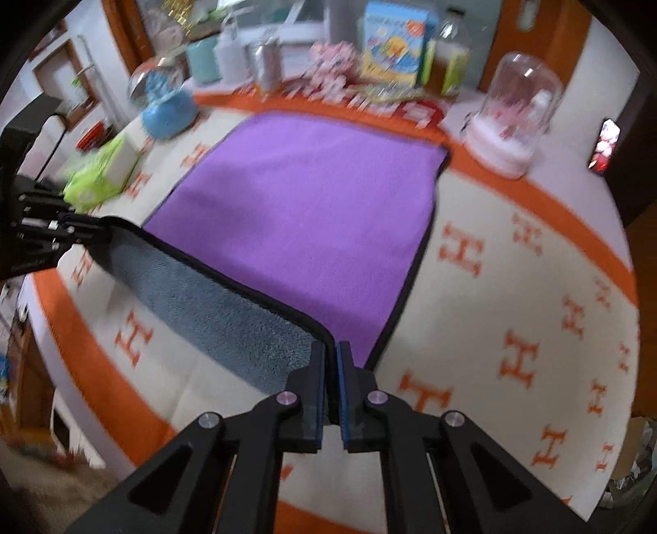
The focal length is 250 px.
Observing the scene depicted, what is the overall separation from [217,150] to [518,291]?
0.401 metres

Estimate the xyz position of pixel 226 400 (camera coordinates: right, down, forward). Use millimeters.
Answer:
(-84, 96, 177)

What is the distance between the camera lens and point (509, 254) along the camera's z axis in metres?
0.219

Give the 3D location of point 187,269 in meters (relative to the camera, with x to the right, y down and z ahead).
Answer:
(-0.099, -0.010, 0.156)

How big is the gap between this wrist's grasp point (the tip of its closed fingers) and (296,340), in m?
0.019

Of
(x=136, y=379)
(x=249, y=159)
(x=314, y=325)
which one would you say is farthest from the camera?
(x=249, y=159)

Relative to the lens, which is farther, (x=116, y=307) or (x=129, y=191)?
(x=129, y=191)

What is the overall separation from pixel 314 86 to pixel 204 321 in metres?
0.440

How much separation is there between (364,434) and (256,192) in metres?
0.246

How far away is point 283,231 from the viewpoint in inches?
8.97

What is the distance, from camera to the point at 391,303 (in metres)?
0.201

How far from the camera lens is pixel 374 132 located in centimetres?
28.0

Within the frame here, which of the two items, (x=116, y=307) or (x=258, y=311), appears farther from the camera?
(x=116, y=307)

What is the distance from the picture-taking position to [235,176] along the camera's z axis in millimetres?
258

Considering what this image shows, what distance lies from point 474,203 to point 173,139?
46.1 centimetres

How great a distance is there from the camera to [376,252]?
0.711 feet

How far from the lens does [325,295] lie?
20.4 cm

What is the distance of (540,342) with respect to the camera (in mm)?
183

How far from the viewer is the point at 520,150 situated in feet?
0.748

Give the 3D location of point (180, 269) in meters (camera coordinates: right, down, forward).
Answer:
(-0.106, -0.009, 0.158)

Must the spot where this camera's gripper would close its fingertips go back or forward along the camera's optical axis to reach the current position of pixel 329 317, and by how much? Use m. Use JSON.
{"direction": "forward", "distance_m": 0.069}

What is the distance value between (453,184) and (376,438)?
282 millimetres

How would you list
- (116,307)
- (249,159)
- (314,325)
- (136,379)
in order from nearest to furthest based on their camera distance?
(314,325)
(136,379)
(116,307)
(249,159)

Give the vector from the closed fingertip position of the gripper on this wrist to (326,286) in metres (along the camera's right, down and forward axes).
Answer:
(-0.003, -0.033, 0.078)

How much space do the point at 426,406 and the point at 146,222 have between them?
0.355m

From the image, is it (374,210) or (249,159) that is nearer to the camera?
(374,210)

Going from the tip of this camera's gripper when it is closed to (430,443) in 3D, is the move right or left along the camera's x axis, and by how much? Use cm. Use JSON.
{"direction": "right", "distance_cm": 3.0}
